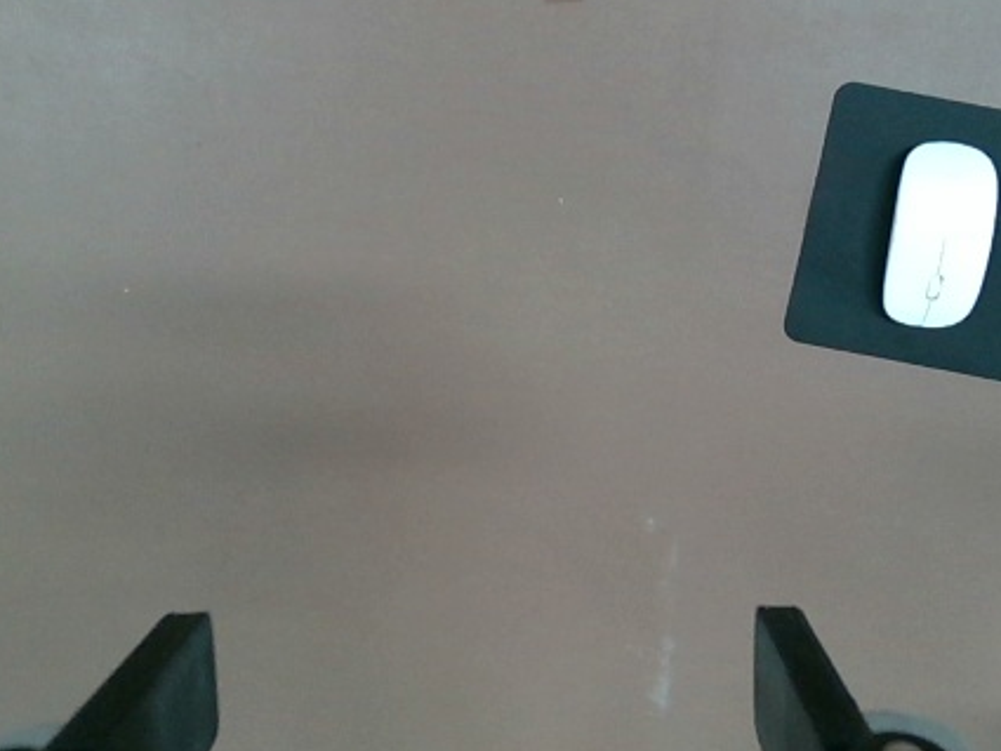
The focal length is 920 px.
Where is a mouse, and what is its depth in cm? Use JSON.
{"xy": [950, 182], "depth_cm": 54.0}
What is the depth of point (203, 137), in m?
0.58
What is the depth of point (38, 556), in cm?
63.0
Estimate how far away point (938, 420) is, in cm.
57.9
